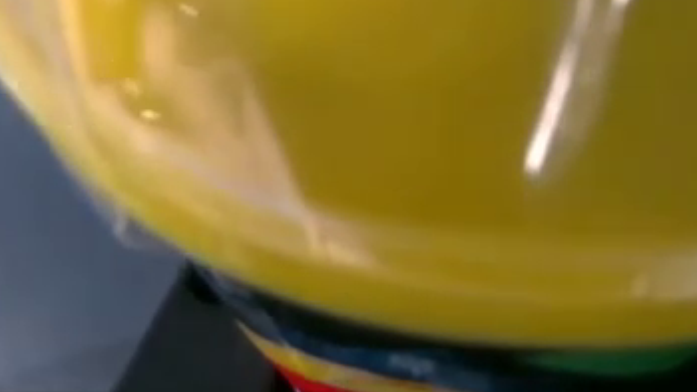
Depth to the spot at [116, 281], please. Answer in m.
The spot at [116, 281] sits about 0.232 m away.
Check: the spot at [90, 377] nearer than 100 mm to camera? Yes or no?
No
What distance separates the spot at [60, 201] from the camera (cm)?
Roughly 24.8 cm from the viewpoint.
